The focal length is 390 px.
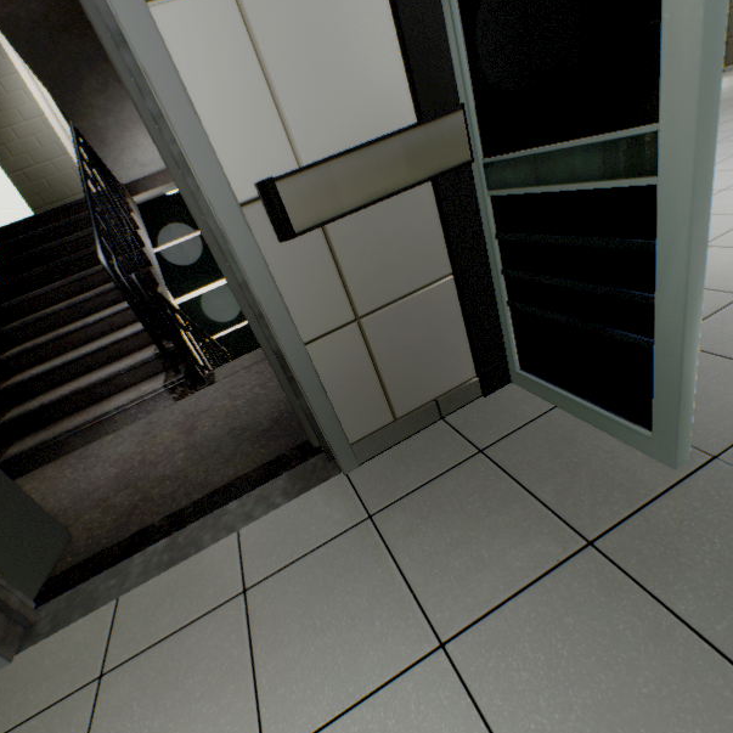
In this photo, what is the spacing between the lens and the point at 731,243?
2272 millimetres

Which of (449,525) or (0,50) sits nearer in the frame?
(449,525)

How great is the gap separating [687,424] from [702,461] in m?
0.16

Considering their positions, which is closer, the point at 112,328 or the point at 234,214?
the point at 234,214

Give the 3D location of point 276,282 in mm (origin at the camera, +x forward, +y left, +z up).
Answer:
(1326, 308, 285)

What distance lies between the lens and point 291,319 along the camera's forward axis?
1359 mm

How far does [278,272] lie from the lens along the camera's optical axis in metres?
1.32

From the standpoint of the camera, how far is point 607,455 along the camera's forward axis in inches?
52.5

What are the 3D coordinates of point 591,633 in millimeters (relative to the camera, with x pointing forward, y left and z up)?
(924, -535, -638)

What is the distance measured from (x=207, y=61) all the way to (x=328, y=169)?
0.41 m

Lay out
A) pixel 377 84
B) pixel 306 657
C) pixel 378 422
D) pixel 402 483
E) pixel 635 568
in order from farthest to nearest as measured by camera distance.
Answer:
pixel 378 422 → pixel 402 483 → pixel 377 84 → pixel 306 657 → pixel 635 568

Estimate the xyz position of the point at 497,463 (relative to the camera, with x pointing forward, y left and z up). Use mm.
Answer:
(1455, -489, -364)

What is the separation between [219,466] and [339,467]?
2.42ft

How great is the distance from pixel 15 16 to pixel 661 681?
4735 mm

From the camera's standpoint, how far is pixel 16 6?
266 cm

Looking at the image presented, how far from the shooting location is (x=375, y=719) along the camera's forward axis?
3.01 ft

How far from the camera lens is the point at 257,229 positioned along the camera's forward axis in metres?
1.25

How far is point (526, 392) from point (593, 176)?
95 centimetres

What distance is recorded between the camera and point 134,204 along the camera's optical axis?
186 inches

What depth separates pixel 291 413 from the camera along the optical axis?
2.27 meters

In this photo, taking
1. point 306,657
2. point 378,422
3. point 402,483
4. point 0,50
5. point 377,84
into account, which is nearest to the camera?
point 306,657

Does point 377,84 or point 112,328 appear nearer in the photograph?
point 377,84

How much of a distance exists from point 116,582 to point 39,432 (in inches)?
79.5
